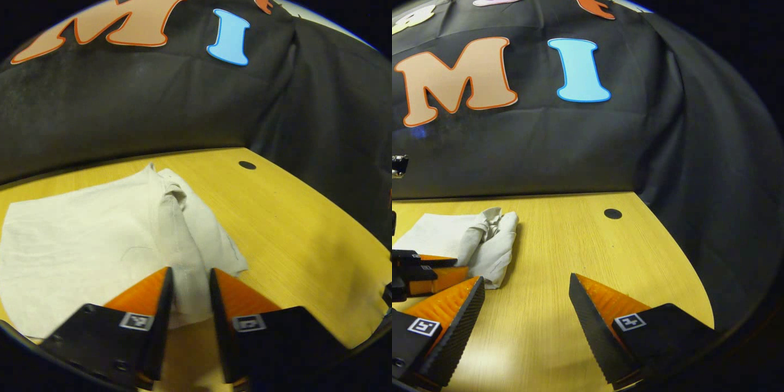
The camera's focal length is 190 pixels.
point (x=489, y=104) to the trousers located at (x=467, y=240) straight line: 42.7 cm
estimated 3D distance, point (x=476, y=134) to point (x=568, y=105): 29.2 cm
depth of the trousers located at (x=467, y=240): 27.5 cm
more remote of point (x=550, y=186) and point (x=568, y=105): point (x=550, y=186)
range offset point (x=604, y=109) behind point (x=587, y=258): 11.7 cm
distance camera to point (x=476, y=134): 43.1 cm
